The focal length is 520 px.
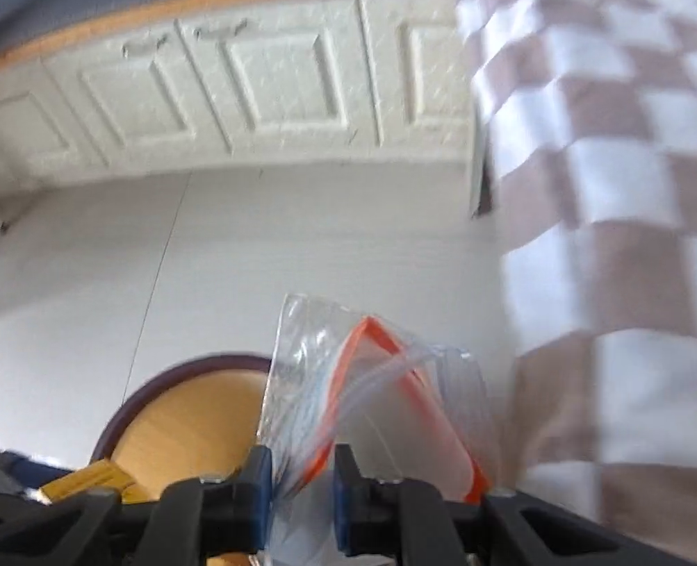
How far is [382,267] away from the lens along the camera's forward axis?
3.400 feet

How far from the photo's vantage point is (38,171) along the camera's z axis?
4.100 ft

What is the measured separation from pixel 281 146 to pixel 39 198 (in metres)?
0.765

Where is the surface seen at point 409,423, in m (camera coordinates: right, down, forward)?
(0.016, 0.036, 0.132)

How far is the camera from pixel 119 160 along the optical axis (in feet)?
3.981

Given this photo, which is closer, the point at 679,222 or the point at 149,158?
the point at 679,222

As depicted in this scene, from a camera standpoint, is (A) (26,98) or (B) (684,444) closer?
(B) (684,444)

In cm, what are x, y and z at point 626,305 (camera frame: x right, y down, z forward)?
(8.4, 0.5, 14.0)

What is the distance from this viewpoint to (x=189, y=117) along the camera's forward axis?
1.085 metres

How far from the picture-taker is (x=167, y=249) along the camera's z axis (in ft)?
3.717

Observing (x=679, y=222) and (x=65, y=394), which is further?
(x=65, y=394)

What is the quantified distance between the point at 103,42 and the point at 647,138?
1.026m

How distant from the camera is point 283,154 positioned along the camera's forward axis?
117.7 cm

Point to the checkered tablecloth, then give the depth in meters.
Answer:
(676, 161), 0.166 meters

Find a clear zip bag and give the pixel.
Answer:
(363, 397)

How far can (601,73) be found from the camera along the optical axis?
0.196 m

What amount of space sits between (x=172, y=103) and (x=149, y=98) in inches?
2.15

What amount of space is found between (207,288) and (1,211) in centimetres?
83.6

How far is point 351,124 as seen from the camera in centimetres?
107.9
